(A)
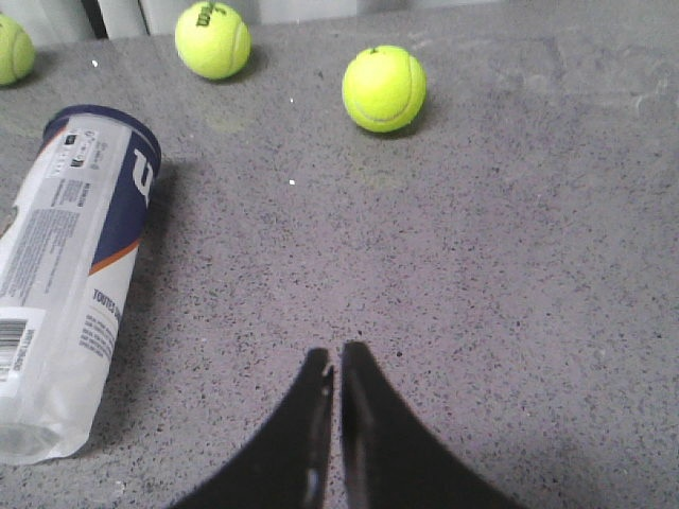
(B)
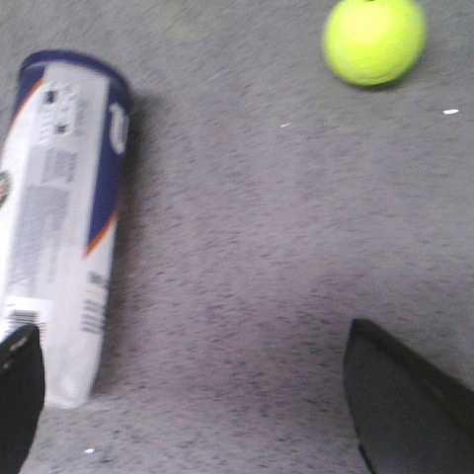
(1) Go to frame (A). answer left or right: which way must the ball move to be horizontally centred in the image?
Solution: right
